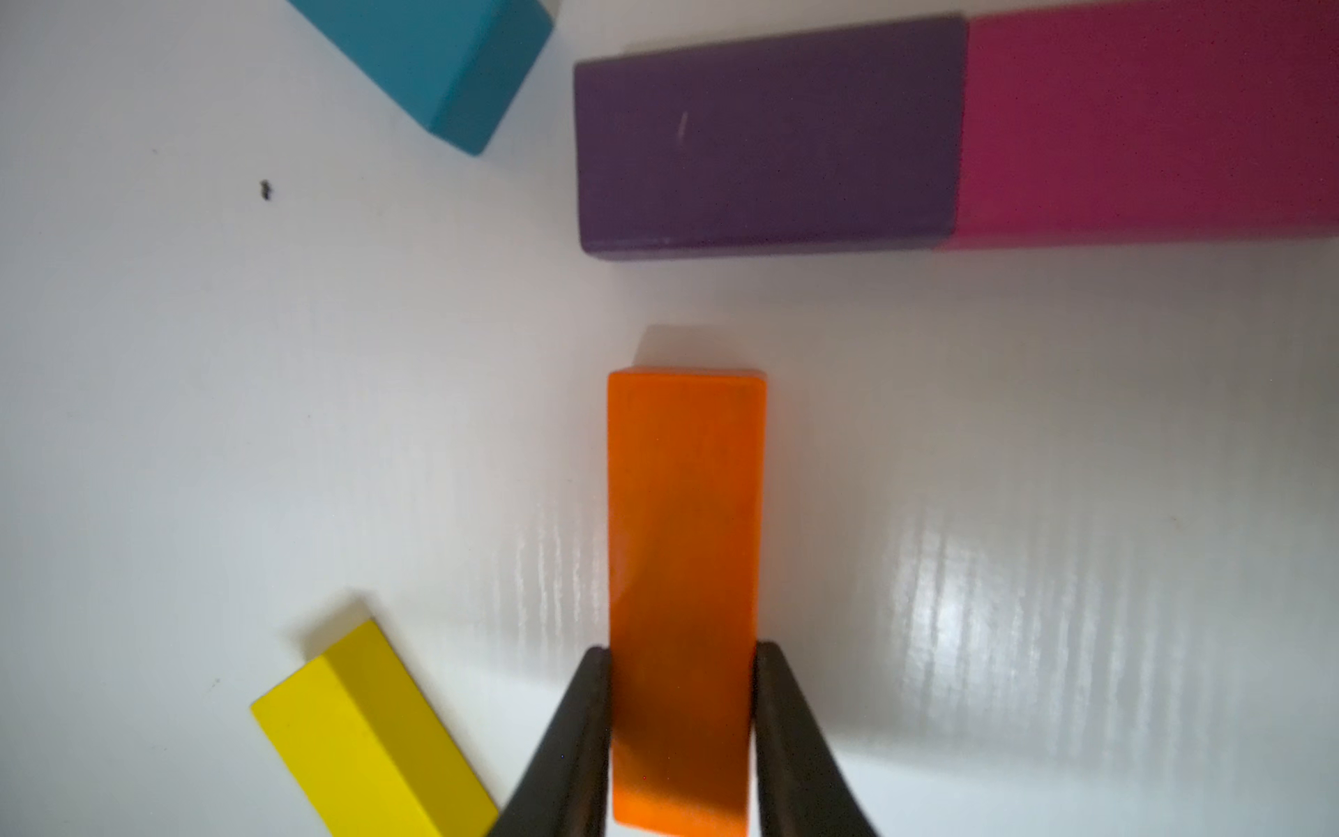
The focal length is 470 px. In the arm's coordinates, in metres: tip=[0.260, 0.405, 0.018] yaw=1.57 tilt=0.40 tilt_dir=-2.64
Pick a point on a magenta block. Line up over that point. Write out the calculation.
Magenta block: at (1151, 122)
Spot straight below the gripper: (673, 682)
Offset right in the picture ≈ 0.069 m
Offset up in the picture ≈ 0.092 m
Picture right, in the arm's axes = (cos(yaw), sin(yaw)) = (cos(1.57), sin(1.57)) = (0.001, 1.000)
Picture up, in the arm's axes = (-sin(yaw), cos(yaw)) = (-1.000, 0.001)
Move = offset right * picture right + offset up * picture up = 0.069 * (0.001, 1.000) + 0.092 * (-1.000, 0.001) = (-0.092, 0.069) m
Goal = tip + move = (0.260, 0.405) + (-0.092, 0.069) = (0.168, 0.474) m
Distance to move = sqrt((-0.092)^2 + 0.069^2) = 0.115 m
Lined up before the move (within 0.02 m)? 0.115 >= 0.02, so no
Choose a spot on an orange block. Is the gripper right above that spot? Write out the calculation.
Orange block: at (685, 579)
Spot straight below the gripper: (673, 682)
Offset right in the picture ≈ 0.004 m
Offset up in the picture ≈ 0.024 m
Picture right, in the arm's axes = (cos(yaw), sin(yaw)) = (cos(1.57), sin(1.57)) = (0.001, 1.000)
Picture up, in the arm's axes = (-sin(yaw), cos(yaw)) = (-1.000, 0.001)
Move = offset right * picture right + offset up * picture up = 0.004 * (0.001, 1.000) + 0.024 * (-1.000, 0.001) = (-0.024, 0.004) m
Goal = tip + move = (0.260, 0.405) + (-0.024, 0.004) = (0.236, 0.409) m
Distance to move = sqrt((-0.024)^2 + 0.004^2) = 0.024 m
Lined up (within 0.02 m)? 0.024 >= 0.02, so no
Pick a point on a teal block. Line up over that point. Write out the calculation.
Teal block: at (434, 58)
Spot straight below the gripper: (673, 682)
Offset right in the picture ≈ -0.044 m
Offset up in the picture ≈ 0.111 m
Picture right, in the arm's axes = (cos(yaw), sin(yaw)) = (cos(1.57), sin(1.57)) = (0.001, 1.000)
Picture up, in the arm's axes = (-sin(yaw), cos(yaw)) = (-1.000, 0.001)
Move = offset right * picture right + offset up * picture up = -0.044 * (0.001, 1.000) + 0.111 * (-1.000, 0.001) = (-0.111, -0.044) m
Goal = tip + move = (0.260, 0.405) + (-0.111, -0.044) = (0.149, 0.361) m
Distance to move = sqrt((-0.111)^2 + (-0.044)^2) = 0.119 m
Lined up before the move (within 0.02 m)? 0.119 >= 0.02, so no
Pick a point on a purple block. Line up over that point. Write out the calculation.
Purple block: at (769, 137)
Spot straight below the gripper: (673, 682)
Offset right in the picture ≈ 0.016 m
Offset up in the picture ≈ 0.093 m
Picture right, in the arm's axes = (cos(yaw), sin(yaw)) = (cos(1.57), sin(1.57)) = (0.001, 1.000)
Picture up, in the arm's axes = (-sin(yaw), cos(yaw)) = (-1.000, 0.001)
Move = offset right * picture right + offset up * picture up = 0.016 * (0.001, 1.000) + 0.093 * (-1.000, 0.001) = (-0.093, 0.016) m
Goal = tip + move = (0.260, 0.405) + (-0.093, 0.016) = (0.167, 0.421) m
Distance to move = sqrt((-0.093)^2 + 0.016^2) = 0.094 m
Lined up before the move (within 0.02 m)? 0.094 >= 0.02, so no
